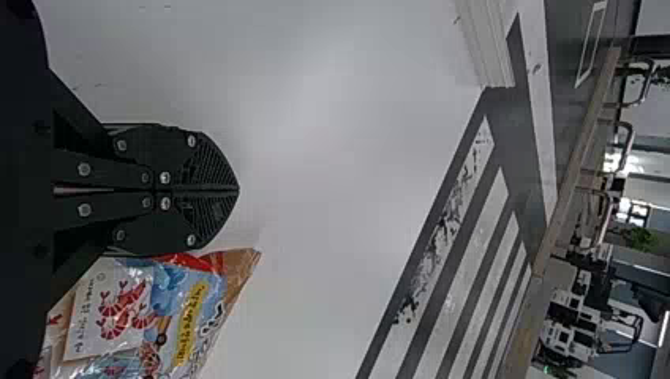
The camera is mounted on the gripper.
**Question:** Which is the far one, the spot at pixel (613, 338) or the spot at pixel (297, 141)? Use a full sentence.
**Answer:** Of the two, the spot at pixel (613, 338) and the spot at pixel (297, 141), the farther is the spot at pixel (613, 338).

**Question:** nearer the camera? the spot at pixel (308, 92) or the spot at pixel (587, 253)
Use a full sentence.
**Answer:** Of the spot at pixel (308, 92) and the spot at pixel (587, 253), the one in front from the camera's view is the spot at pixel (308, 92).

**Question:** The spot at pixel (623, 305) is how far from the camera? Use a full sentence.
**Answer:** In this image, the depth of the spot at pixel (623, 305) is roughly 9.41 meters.

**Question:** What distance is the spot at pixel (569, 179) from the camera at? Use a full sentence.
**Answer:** The spot at pixel (569, 179) appears at a camera distance of 5.89 meters.

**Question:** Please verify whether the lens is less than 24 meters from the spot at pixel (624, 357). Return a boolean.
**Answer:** true

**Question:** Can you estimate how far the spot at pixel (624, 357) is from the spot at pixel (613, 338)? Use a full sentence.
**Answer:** The real-world distance between the spot at pixel (613, 338) and the spot at pixel (624, 357) is approximately 0.64 meters.

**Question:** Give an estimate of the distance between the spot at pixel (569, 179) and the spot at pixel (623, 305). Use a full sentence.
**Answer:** Taking depth into account, the spot at pixel (569, 179) and the spot at pixel (623, 305) are 6.25 meters apart.

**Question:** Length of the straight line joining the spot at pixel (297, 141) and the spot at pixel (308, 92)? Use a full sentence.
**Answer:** The actual distance between the spot at pixel (297, 141) and the spot at pixel (308, 92) is close to 0.04 meters.

